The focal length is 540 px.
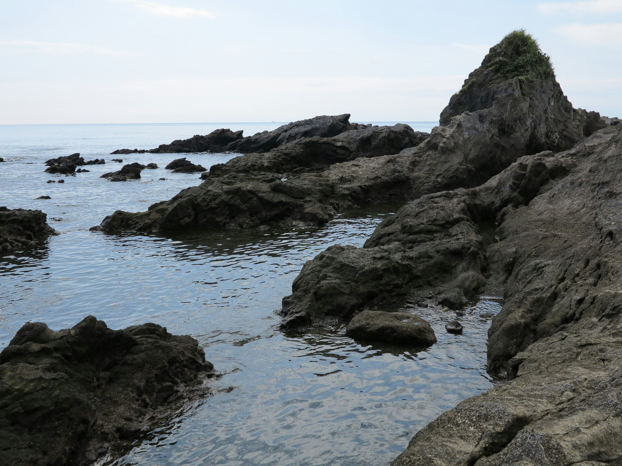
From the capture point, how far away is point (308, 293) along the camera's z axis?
14.4 meters

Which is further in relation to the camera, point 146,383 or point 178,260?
point 178,260

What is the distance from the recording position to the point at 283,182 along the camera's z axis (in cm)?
3007

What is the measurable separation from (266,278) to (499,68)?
26.9 metres

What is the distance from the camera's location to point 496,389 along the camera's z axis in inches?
284

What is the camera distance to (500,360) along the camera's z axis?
10517 mm

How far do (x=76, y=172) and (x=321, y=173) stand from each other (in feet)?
125

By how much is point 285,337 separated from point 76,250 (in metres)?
14.3

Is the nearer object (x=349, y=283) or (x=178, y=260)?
(x=349, y=283)

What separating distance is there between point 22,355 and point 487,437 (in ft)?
23.2

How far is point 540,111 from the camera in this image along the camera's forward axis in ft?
116

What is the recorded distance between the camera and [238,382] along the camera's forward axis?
10680 mm

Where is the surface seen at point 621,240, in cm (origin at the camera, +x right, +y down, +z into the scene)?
(642, 15, 1114)

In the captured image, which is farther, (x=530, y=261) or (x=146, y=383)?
(x=530, y=261)

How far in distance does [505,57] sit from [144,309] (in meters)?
31.6

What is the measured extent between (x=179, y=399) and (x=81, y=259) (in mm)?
13891

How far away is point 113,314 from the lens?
1513 cm

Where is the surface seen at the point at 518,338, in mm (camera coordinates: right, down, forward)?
(4029, 2045, 10523)

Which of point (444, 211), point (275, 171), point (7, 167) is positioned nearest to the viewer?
point (444, 211)

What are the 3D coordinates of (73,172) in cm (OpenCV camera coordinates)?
(-2703, -695, 6174)

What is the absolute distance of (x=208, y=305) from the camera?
15649 mm

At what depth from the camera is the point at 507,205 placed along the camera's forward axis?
23529 mm

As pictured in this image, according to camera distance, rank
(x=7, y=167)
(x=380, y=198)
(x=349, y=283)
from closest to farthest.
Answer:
(x=349, y=283) → (x=380, y=198) → (x=7, y=167)
